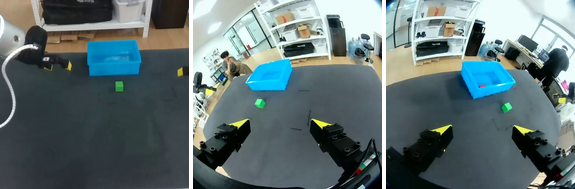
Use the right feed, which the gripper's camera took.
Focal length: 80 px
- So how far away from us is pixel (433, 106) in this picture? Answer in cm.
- 25.9 cm
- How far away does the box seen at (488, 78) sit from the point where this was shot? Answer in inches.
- 17.3 in
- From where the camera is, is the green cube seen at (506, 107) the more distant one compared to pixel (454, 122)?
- Yes
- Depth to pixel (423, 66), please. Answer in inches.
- 50.3 in
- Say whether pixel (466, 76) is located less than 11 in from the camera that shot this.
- No
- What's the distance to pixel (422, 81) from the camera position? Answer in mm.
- 298 mm
